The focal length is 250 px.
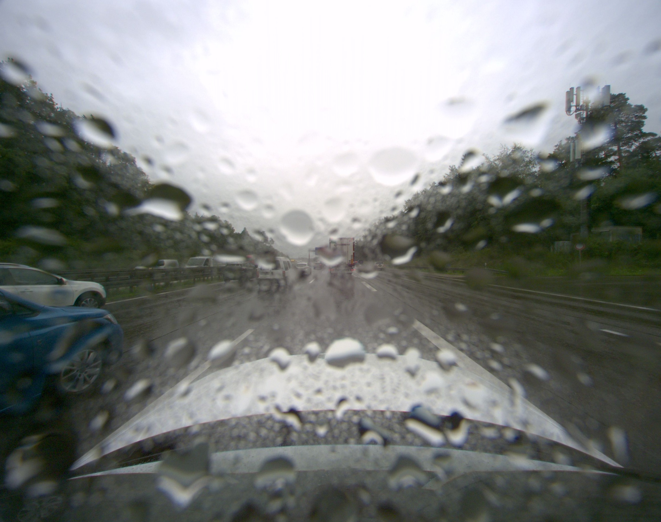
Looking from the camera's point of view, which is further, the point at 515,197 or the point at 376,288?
the point at 515,197

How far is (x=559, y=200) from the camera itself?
117 feet

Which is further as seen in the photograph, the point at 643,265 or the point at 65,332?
the point at 643,265

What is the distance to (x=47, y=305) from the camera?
8.28 feet

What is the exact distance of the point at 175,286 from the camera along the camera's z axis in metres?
16.8

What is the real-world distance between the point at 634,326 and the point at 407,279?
14.3 meters

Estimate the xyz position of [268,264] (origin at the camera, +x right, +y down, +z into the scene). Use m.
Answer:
(-3.97, 0.30, 14.75)

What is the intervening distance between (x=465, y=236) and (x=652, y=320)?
3554cm

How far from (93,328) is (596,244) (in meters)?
32.2

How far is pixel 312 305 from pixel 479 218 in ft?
111

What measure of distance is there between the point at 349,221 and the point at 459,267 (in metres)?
16.4

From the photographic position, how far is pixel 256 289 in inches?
573

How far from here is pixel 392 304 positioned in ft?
28.3

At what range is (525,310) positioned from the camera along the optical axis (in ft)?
23.9

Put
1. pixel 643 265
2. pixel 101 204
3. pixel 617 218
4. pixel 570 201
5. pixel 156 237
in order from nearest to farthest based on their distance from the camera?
pixel 643 265 < pixel 617 218 < pixel 570 201 < pixel 101 204 < pixel 156 237

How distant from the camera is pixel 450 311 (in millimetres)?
7279

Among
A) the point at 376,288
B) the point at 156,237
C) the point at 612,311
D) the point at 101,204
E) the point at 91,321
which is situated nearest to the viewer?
the point at 91,321

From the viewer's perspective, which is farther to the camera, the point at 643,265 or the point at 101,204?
the point at 101,204

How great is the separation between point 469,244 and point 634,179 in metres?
18.5

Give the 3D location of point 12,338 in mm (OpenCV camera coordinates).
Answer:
(-2943, 709, 2259)

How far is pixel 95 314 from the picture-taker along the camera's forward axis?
295 centimetres

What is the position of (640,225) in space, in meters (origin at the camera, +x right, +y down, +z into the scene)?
(31.59, -3.43, 25.55)

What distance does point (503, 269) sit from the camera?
2482 cm
